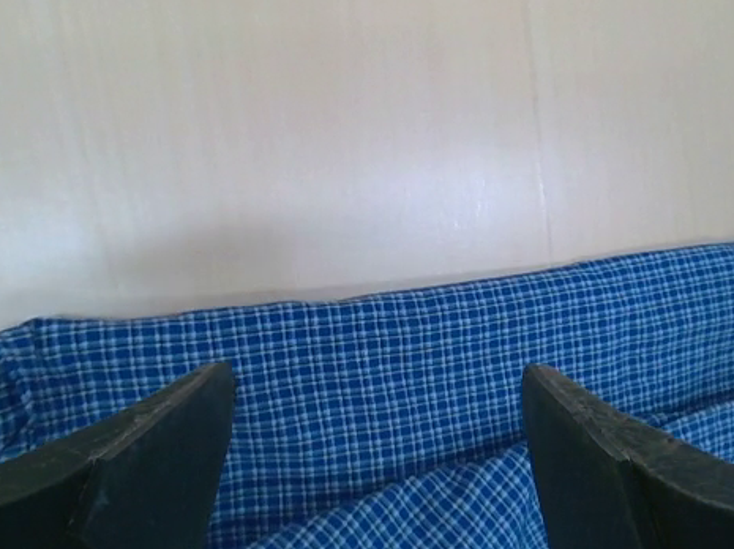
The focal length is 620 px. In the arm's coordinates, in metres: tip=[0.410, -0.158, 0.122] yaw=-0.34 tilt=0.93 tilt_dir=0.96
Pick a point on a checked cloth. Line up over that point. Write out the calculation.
Checked cloth: at (682, 316)
Going straight down, the gripper lands at: (308, 351)
Error right in the picture ≈ 0.177 m
Error up in the picture ≈ 0.010 m
Picture right, in the arm's axes = (cos(yaw), sin(yaw)) = (cos(-0.34), sin(-0.34)) = (0.943, -0.333)
Picture up, in the arm's axes = (-sin(yaw), cos(yaw)) = (0.333, 0.943)
Move = error right × picture right + error up × picture up = 0.177 × (0.943, -0.333) + 0.010 × (0.333, 0.943) = (0.170, -0.050) m
New position = tip + move = (0.410, -0.158) + (0.170, -0.050) = (0.580, -0.208) m
Distance to move = √(0.170² + (-0.050)²) = 0.177 m
Lined up already (within 0.02 m)? 0.177 ≥ 0.02, so no
